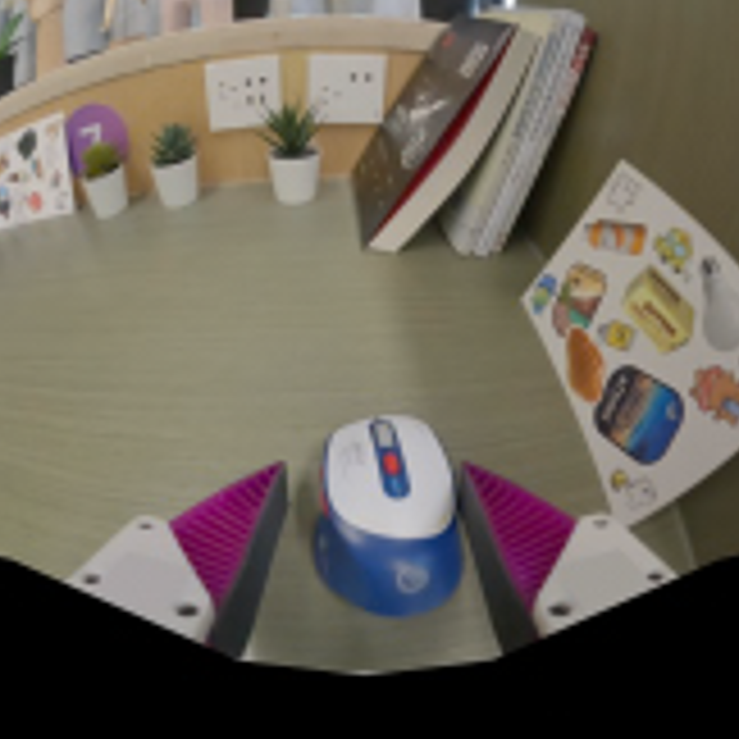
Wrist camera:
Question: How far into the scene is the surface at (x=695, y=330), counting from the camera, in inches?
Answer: around 6.6 inches

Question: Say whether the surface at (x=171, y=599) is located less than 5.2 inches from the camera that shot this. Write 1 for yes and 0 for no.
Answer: 1

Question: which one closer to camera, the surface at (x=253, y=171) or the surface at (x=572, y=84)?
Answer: the surface at (x=572, y=84)

